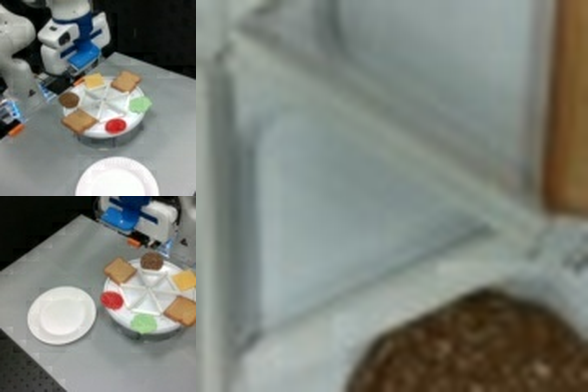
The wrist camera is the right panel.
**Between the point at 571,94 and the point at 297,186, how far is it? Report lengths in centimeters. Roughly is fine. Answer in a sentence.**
The direct distance between the point at 297,186 and the point at 571,94 works out to 7 centimeters.

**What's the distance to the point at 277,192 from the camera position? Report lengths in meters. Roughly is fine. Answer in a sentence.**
The camera sees the point at 277,192 at a depth of 0.24 meters.

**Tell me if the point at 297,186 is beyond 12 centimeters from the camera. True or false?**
true

